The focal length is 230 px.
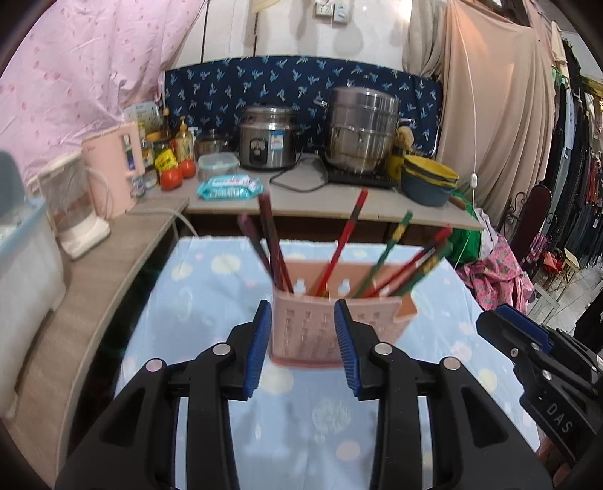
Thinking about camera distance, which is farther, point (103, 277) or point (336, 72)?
point (336, 72)

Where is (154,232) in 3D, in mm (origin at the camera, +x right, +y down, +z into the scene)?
(-335, -27, 451)

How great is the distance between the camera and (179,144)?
2.768 feet

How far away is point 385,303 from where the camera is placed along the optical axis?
0.23 metres

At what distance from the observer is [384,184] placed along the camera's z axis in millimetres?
831

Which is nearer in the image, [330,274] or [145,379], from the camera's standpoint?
[145,379]

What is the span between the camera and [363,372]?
0.223 ft

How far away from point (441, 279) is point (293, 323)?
418mm

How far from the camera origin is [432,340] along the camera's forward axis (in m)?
0.34

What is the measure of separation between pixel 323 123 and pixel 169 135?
0.74 meters

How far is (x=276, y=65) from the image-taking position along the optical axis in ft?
2.75

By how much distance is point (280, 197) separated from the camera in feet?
2.28

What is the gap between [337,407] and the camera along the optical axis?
247 mm

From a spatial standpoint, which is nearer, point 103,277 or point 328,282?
point 328,282

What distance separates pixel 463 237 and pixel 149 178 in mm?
1291

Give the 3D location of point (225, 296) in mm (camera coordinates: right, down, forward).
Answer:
(-134, 90, 382)

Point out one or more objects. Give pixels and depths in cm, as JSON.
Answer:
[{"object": "light blue dotted tablecloth", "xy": [211, 302], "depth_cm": 36.7}, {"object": "pink slotted utensil holder", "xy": [313, 332], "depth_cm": 24.9}, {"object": "pink kettle", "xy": [113, 166], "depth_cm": 43.3}]

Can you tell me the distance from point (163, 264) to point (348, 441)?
52.7 centimetres
